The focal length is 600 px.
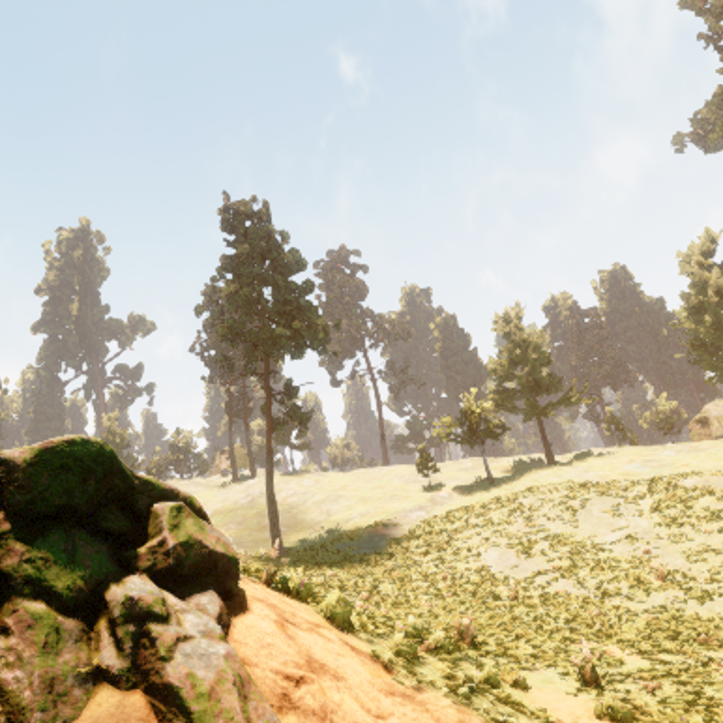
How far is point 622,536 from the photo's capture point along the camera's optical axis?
1091 inches

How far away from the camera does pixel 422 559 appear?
102 ft

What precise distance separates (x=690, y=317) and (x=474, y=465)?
2136 centimetres

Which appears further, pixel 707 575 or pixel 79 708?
pixel 707 575

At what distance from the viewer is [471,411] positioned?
47219 mm

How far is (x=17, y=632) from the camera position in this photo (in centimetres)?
684

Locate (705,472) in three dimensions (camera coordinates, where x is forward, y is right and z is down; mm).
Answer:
(34351, 18438, 6180)

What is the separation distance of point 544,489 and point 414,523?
26.0 feet

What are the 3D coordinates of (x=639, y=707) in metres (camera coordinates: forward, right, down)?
(11.60, 5.18, 6.55)

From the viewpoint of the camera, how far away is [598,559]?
2600cm

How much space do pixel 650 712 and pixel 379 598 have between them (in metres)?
13.4

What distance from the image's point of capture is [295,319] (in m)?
37.1

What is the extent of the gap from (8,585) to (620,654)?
45.9 feet

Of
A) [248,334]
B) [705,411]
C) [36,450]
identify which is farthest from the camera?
[705,411]

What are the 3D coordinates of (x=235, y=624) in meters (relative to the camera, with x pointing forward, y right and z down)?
(8.73, -1.93, 3.99)

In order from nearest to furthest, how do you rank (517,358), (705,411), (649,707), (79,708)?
(79,708) → (649,707) → (517,358) → (705,411)

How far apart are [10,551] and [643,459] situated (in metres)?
39.8

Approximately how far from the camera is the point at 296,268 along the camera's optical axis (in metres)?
40.3

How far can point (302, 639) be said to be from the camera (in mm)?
9347

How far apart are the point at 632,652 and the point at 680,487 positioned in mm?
19632

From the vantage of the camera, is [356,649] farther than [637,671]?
No

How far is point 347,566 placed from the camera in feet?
100.0

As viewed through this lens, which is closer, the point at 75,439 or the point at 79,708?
the point at 79,708
